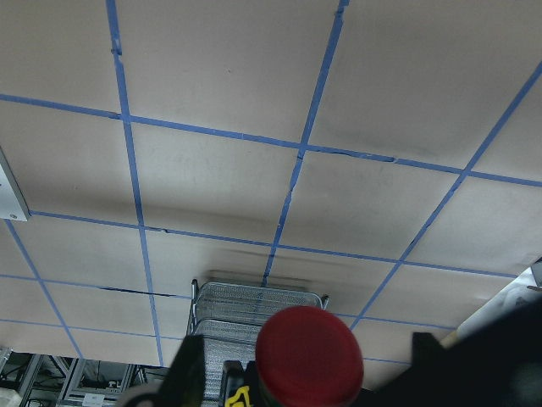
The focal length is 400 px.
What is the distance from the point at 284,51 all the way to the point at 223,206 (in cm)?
27.9

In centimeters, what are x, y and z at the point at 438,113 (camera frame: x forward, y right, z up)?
(46.0, 18.6, 10.4)

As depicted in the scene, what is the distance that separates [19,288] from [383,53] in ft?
2.629

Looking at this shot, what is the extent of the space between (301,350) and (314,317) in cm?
1.4

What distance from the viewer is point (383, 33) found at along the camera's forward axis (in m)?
0.391

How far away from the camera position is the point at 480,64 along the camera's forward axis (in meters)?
0.411

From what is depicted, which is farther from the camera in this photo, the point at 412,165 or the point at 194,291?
the point at 194,291

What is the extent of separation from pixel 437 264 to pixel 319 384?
638 mm

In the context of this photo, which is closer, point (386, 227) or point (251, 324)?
point (386, 227)

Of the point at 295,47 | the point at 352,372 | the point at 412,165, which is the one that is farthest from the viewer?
the point at 412,165

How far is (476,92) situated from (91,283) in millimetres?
738

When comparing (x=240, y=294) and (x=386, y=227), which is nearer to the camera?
(x=386, y=227)

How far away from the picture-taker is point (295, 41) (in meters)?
0.403

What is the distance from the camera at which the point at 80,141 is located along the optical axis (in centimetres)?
52.1

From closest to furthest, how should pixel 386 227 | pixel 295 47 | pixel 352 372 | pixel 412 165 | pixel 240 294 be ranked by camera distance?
pixel 352 372, pixel 295 47, pixel 412 165, pixel 386 227, pixel 240 294

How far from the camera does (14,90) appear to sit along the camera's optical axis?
46.4cm

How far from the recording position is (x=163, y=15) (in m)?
0.389

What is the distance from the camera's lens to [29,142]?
1.700ft

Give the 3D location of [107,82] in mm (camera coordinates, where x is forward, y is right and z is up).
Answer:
(454, -195, 138)

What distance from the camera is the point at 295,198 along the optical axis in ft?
1.949

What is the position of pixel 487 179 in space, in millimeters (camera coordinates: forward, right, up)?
(539, 285, 32)

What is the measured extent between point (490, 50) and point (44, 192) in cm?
60.9

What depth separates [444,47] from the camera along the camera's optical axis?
0.398 m
